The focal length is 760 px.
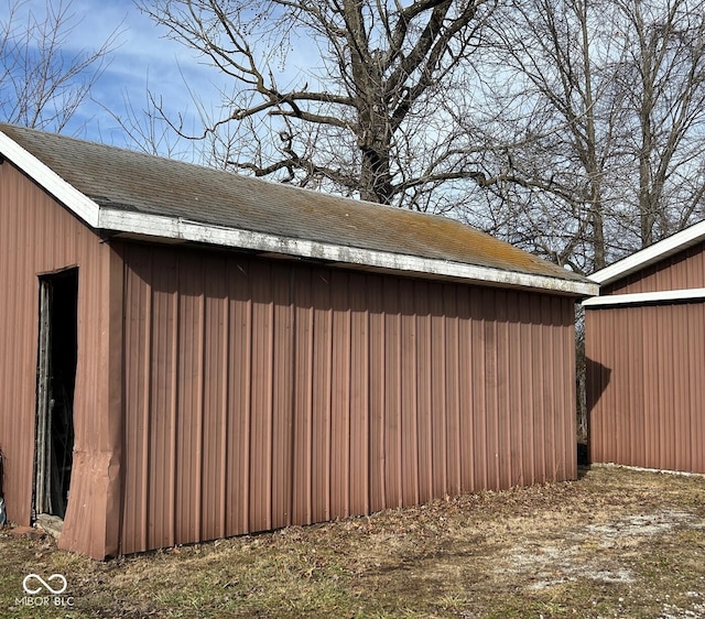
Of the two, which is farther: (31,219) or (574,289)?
(574,289)

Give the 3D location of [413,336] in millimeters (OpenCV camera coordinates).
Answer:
(625, 276, 7750)

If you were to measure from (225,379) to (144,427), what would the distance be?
0.80 m

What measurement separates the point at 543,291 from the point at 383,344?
262 centimetres

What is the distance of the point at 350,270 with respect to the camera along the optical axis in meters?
7.18

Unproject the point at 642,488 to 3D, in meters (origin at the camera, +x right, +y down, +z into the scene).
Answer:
(3.46, 2.13, 9.03)

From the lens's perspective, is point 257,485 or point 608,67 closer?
point 257,485

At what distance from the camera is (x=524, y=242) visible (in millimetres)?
19109

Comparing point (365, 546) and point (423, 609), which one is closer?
point (423, 609)

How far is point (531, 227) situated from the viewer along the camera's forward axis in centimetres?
1873

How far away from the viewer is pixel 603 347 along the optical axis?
444 inches

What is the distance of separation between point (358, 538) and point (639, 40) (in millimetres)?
19061

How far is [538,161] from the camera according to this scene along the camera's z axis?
57.3 feet

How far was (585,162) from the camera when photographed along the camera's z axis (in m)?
20.0

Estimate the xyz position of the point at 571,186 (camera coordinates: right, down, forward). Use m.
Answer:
(5.04, -2.83, 17.45)

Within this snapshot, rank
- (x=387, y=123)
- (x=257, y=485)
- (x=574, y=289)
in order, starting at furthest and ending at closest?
(x=387, y=123)
(x=574, y=289)
(x=257, y=485)

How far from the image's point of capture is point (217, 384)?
6.14 metres

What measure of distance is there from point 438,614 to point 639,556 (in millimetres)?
2117

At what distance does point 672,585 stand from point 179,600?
317 cm

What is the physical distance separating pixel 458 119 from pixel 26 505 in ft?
41.4

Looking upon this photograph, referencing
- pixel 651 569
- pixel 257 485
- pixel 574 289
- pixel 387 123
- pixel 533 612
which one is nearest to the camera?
pixel 533 612

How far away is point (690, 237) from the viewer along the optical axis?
9930 mm

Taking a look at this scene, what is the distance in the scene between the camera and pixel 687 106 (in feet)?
67.8
